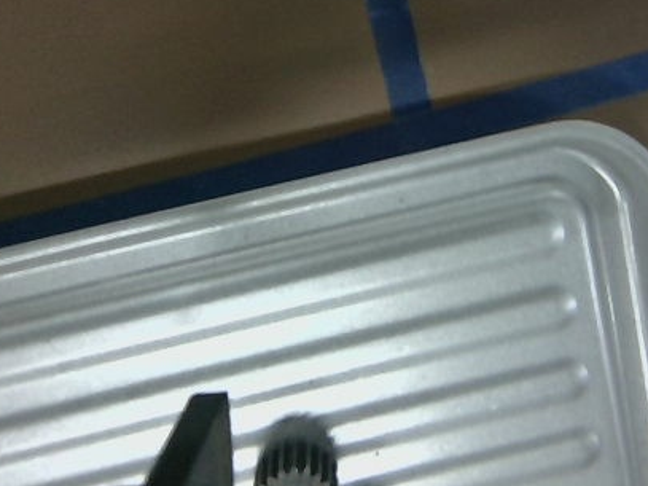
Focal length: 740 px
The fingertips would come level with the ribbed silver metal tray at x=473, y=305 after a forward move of 2.8 cm.
